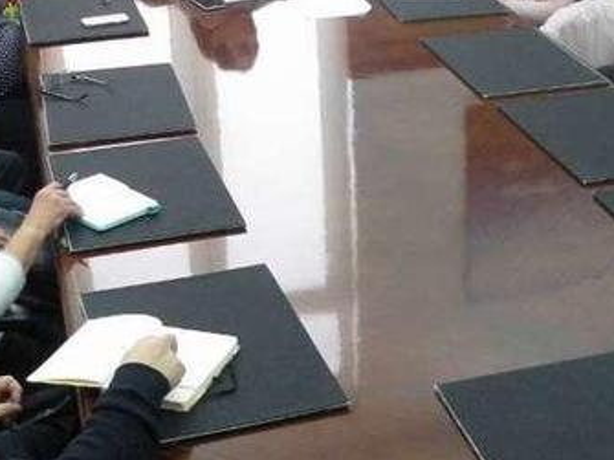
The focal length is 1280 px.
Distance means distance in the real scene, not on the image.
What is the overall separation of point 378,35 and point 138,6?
74cm

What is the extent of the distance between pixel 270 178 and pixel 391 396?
79 centimetres

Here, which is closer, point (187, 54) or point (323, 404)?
point (323, 404)

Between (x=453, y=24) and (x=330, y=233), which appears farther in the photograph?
(x=453, y=24)

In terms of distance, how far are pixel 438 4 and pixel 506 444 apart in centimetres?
206

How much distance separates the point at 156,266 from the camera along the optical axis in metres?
2.07

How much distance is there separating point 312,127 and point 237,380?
985 millimetres

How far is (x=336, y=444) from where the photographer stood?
159cm

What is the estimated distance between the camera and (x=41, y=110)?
278 centimetres

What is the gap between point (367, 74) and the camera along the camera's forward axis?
2.91m

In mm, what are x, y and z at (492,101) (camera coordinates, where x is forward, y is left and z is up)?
(2708, -393, 273)

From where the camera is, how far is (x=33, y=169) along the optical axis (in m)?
3.49

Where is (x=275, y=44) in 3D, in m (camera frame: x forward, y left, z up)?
(3.14, 0.07, 0.45)

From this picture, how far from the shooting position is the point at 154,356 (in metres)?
1.66

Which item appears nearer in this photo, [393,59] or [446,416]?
[446,416]

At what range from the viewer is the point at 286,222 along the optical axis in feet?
7.24

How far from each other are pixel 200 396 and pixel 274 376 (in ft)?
0.35

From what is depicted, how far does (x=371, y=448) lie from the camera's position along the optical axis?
1.58 metres

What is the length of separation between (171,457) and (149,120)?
1.20 m

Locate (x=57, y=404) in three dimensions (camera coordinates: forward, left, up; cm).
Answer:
(203, 38, -27)

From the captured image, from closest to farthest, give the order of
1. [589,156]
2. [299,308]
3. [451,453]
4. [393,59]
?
[451,453], [299,308], [589,156], [393,59]

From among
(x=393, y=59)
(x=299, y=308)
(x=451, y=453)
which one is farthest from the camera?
(x=393, y=59)

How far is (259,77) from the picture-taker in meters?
2.92
